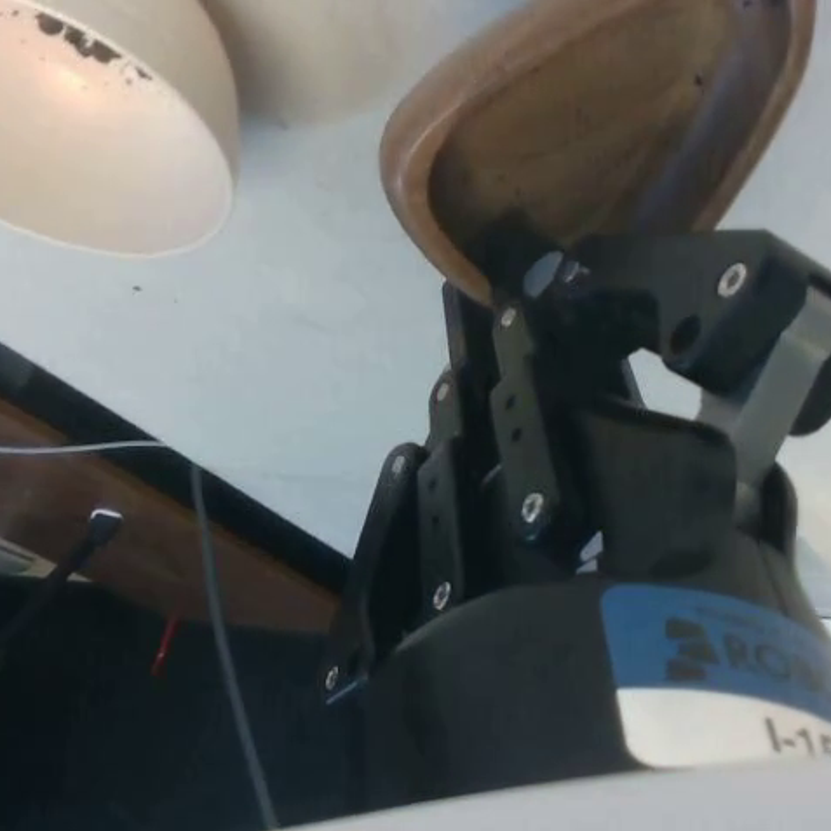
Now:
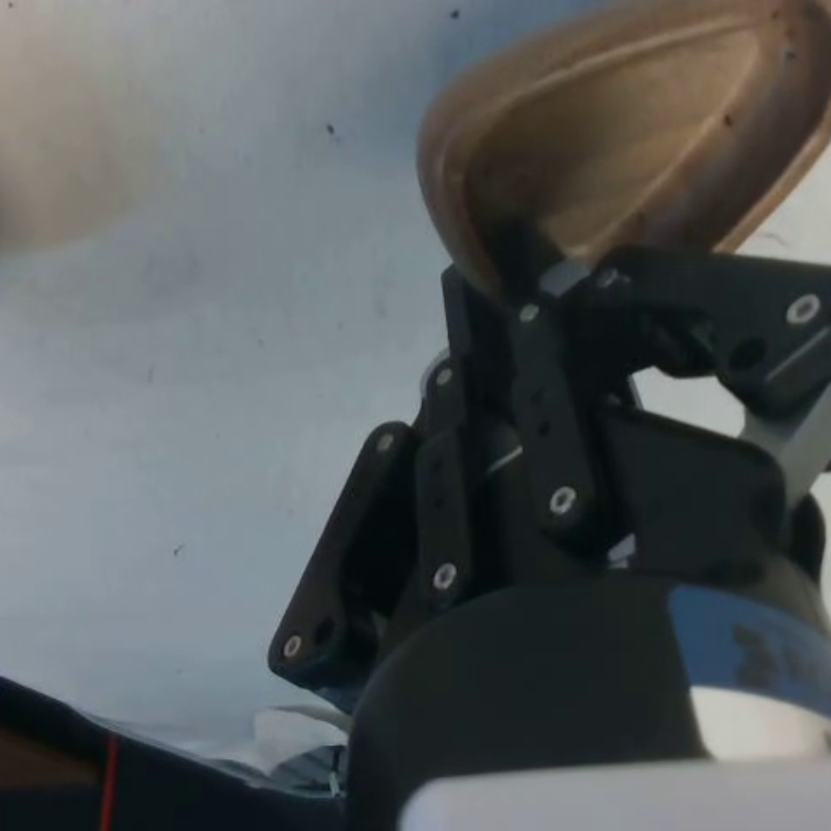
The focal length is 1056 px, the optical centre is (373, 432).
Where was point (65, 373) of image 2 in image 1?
[352, 251]
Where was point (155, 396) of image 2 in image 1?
[435, 279]
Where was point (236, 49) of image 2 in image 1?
out of view
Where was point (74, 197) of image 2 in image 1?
[358, 75]
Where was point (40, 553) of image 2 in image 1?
[333, 420]
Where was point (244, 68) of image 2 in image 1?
out of view
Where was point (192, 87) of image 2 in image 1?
out of view
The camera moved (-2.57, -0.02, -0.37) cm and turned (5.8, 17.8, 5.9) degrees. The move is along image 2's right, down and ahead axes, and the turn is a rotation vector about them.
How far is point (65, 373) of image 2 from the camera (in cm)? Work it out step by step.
Same point in image 1: (352, 251)
Lens distortion: small
Without the rotation = (352, 251) rotated by (-5.8, -17.8, -5.9) degrees = (-1, 374)
Disparity in x = -1 − 65 = -66 px
Pixels from centre = -1 − 373 = -374 px
Depth = (focal length × move right − pixels from centre × move ahead) ÷ disparity = (1056 × (-2.57) − (-374) × (-0.37)) ÷ (-66) = (-2713.92 − 138.38) ÷ (-66) = -2852.3 ÷ (-66) = 43.2 cm
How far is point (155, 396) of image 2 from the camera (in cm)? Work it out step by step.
Same point in image 1: (435, 279)
Lens distortion: small
Without the rotation = (435, 279) rotated by (-5.8, -17.8, -5.9) degrees = (91, 396)
Disparity in x = 91 − 155 = -64 px
Pixels from centre = 91 − 373 = -282 px
Depth = (focal length × move right − pixels from centre × move ahead) ÷ disparity = (1056 × (-2.57) − (-282) × (-0.37)) ÷ (-64) = (-2713.92 − 104.34) ÷ (-64) = -2818.26 ÷ (-64) = 44.0 cm
